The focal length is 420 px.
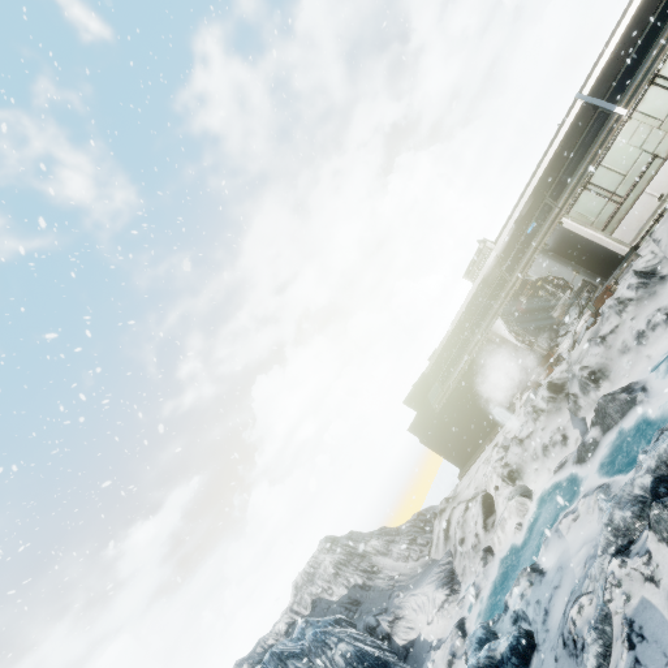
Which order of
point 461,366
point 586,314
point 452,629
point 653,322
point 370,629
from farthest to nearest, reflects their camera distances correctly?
1. point 461,366
2. point 370,629
3. point 586,314
4. point 452,629
5. point 653,322

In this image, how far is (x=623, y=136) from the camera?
13.2 meters

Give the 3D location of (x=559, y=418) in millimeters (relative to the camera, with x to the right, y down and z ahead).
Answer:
(7928, 2926, 14015)

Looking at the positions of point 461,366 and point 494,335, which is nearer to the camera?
point 494,335

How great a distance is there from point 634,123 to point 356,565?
74.3 ft

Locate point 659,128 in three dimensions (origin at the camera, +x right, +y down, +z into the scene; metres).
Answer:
(10.81, -6.81, 12.62)

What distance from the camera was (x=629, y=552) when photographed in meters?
7.11

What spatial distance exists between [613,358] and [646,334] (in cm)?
133

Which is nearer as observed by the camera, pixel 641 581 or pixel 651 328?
pixel 641 581

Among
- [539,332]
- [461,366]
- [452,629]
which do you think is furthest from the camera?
[539,332]

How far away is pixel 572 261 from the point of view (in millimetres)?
15792

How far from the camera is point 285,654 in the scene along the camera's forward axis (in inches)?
745

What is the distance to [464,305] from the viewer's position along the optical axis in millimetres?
22144

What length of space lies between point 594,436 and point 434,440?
1224cm

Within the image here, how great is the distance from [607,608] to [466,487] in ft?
43.5

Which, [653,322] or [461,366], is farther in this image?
[461,366]

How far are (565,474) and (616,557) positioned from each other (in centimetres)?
567

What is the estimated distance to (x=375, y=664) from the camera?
16.1 metres

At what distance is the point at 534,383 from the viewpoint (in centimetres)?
1745

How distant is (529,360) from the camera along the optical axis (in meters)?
18.1

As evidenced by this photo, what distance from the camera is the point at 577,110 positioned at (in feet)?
52.3

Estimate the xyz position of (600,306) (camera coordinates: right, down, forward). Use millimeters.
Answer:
(9836, -1018, 14416)

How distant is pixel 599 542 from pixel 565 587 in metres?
1.92
